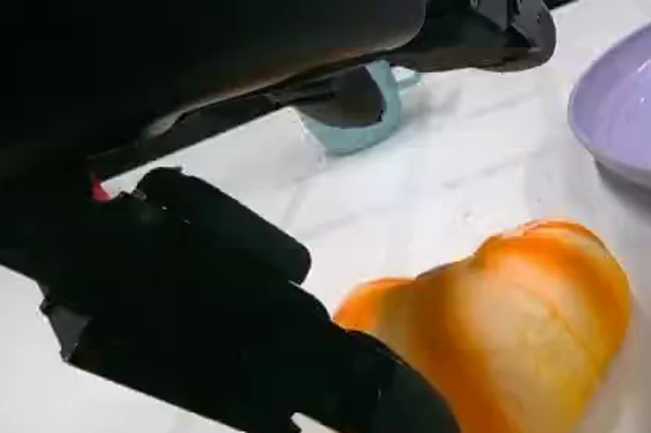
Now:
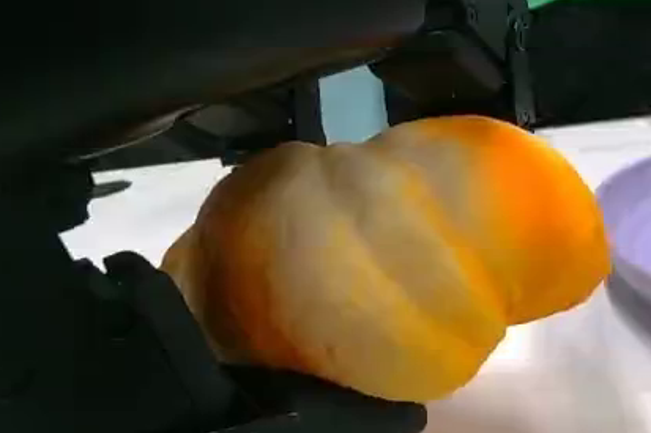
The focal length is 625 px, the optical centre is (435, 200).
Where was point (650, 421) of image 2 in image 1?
[628, 273]
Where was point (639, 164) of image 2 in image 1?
[603, 57]
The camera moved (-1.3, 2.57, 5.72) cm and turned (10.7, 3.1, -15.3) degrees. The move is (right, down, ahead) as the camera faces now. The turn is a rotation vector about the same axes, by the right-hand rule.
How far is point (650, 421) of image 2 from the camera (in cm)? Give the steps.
Match in image 1: (628, 273)
Lens distortion: small
With the camera's turn undone = (628, 273) rotated by (-10.7, -3.1, 15.3) degrees = (557, 439)
Shift in x = 557 - 650 = -93 px
Pixels from centre = 557 - 435 = 122 px
Depth = (focal length × move right - pixels from centre × move ahead) / shift = (625 × (-1.3) - 122 × 5.72) / (-93) = (-812.5 - 697.84) / (-93) = -1510.34 / (-93) = 16.2 cm
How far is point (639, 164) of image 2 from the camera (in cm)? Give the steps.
Match in image 1: (603, 57)
Lens distortion: small
With the camera's turn undone = (603, 57) rotated by (-10.7, -3.1, 15.3) degrees = (580, 219)
Shift in x = 580 - 639 = -59 px
Pixels from centre = 580 - 435 = 145 px
Depth = (focal length × move right - pixels from centre × move ahead) / shift = (625 × (-1.3) - 145 × 5.72) / (-59) = (-812.5 - 829.4) / (-59) = -1641.9 / (-59) = 27.8 cm
